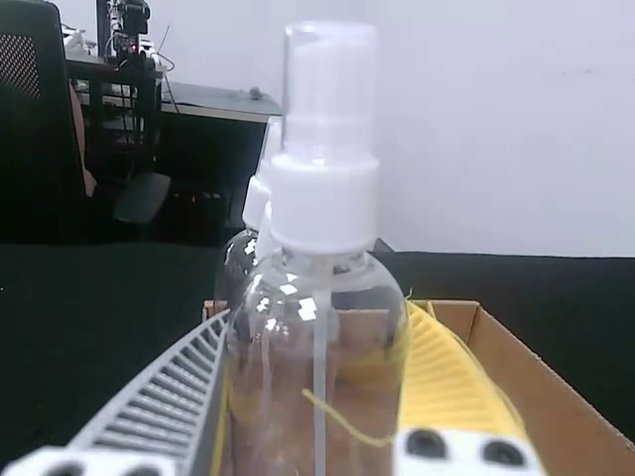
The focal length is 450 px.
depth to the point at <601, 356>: 36.2 cm.
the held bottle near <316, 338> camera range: 9.4 cm.
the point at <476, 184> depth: 109.2 cm.
